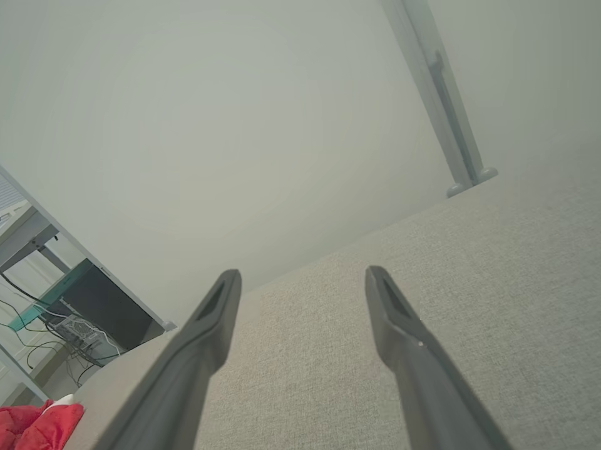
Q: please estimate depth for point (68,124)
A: 67.1 centimetres
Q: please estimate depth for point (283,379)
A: 30.4 centimetres
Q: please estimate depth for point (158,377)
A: 6.7 centimetres
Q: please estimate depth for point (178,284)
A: 88.8 centimetres
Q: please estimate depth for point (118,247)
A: 83.6 centimetres
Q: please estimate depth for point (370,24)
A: 56.2 centimetres
